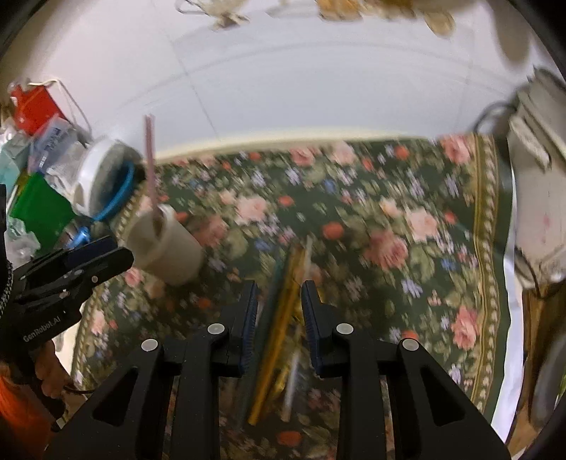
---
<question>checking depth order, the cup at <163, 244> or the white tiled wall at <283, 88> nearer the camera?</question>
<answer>the cup</answer>
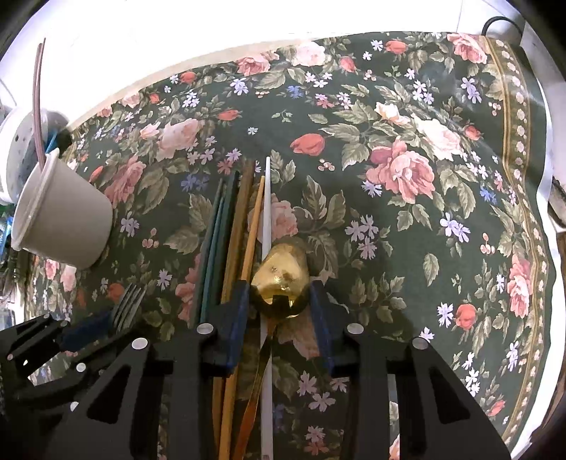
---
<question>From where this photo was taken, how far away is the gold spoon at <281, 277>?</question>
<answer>116 millimeters</answer>
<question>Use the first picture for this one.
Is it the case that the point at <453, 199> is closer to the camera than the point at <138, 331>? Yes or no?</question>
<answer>yes</answer>
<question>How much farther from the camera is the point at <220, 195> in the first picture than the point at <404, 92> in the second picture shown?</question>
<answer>202 millimeters</answer>
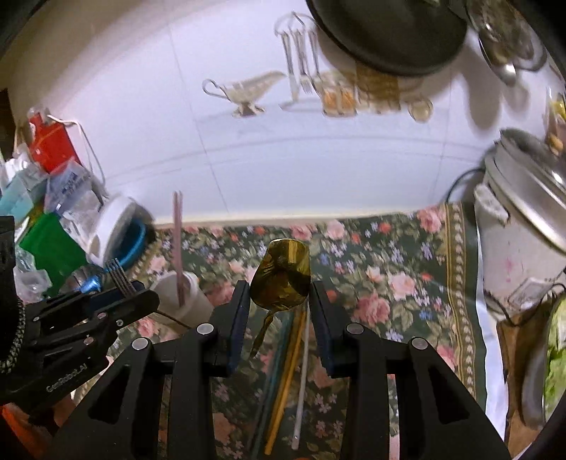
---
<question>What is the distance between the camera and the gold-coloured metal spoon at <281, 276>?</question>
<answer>116 millimeters</answer>
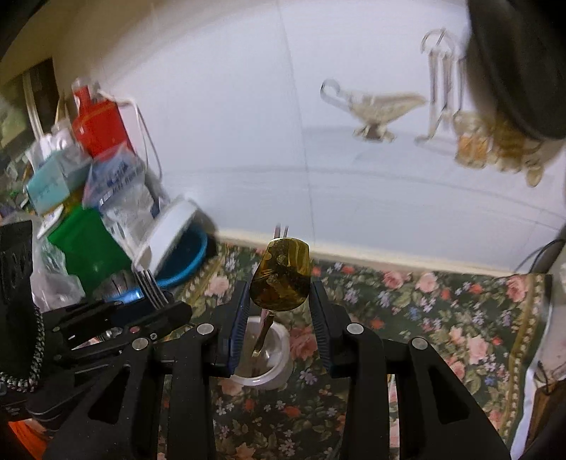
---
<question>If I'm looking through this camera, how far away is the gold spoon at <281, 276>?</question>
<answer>112 millimeters</answer>
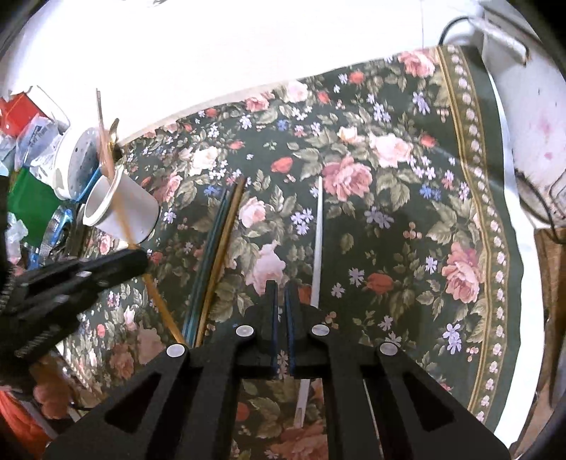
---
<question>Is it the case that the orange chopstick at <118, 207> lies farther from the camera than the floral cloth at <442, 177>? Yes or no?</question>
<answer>yes</answer>
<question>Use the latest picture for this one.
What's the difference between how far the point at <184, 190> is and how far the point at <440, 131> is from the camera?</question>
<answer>110 millimeters</answer>
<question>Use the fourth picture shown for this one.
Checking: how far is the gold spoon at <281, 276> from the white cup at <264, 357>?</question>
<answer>196 millimeters</answer>
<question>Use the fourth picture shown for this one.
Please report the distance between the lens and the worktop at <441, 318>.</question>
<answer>280 millimeters</answer>
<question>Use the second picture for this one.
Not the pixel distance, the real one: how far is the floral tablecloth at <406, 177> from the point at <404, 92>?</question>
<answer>121 millimeters</answer>
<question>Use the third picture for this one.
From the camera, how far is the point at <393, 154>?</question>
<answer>321 millimeters</answer>
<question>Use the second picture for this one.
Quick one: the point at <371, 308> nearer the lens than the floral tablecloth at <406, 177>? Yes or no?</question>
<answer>yes</answer>
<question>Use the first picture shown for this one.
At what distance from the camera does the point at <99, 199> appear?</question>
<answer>373 millimeters</answer>
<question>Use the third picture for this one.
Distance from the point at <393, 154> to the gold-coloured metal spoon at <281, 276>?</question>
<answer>327 millimeters</answer>
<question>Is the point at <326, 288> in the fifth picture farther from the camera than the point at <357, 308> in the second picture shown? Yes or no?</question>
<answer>yes</answer>
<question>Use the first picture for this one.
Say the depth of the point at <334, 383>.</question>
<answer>194 millimeters</answer>
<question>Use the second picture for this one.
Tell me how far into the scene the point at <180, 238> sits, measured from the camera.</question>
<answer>151 millimeters</answer>
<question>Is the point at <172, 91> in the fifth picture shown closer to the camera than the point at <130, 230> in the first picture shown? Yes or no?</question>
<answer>no</answer>
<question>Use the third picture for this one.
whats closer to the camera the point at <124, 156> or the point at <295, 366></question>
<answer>the point at <295, 366></answer>
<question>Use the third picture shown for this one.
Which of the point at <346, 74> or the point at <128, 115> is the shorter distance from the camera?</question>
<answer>the point at <346, 74></answer>
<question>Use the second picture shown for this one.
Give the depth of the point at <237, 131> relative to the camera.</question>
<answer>179 millimeters</answer>
